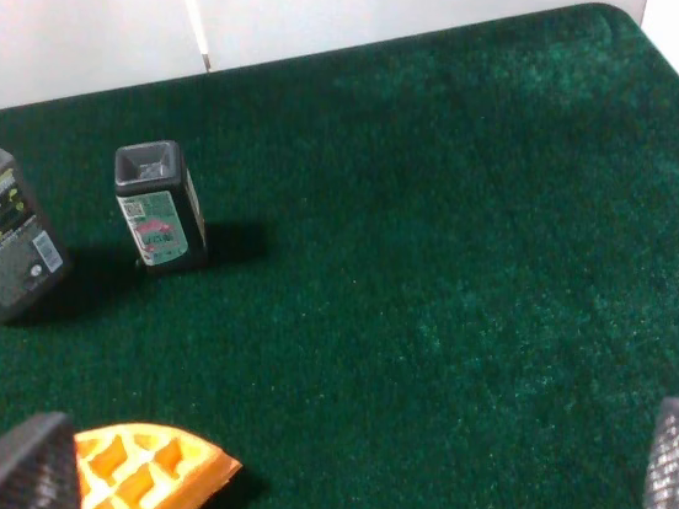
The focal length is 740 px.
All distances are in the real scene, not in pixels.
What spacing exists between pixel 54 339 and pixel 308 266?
17.1cm

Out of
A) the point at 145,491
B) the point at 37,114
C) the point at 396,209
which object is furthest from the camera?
the point at 37,114

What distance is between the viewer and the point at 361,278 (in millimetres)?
494

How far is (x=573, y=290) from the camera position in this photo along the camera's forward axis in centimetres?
47.0

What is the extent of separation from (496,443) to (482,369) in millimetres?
48

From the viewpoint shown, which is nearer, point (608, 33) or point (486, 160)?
point (486, 160)

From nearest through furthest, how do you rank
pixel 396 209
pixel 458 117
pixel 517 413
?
pixel 517 413, pixel 396 209, pixel 458 117

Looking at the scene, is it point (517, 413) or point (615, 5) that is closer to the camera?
point (517, 413)

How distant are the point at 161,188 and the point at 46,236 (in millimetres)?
92

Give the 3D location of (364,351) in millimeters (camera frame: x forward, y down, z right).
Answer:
(454, 59, 16)

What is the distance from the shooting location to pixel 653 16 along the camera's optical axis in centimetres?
66.2

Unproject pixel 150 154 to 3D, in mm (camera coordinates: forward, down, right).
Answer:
(479, -64, -121)

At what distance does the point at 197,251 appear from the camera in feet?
1.66

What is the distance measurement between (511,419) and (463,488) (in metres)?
0.05

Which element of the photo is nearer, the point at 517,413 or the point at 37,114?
the point at 517,413

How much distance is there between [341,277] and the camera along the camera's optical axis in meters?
0.50

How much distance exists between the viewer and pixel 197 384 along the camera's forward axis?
448mm

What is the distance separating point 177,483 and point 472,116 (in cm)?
37.2

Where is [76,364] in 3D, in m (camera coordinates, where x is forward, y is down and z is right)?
(0.467, 0.069, -0.165)

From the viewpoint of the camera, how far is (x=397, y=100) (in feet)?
2.04

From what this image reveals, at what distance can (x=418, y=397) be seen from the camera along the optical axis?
16.88 inches

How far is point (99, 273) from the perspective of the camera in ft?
1.70

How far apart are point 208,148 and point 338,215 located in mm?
137
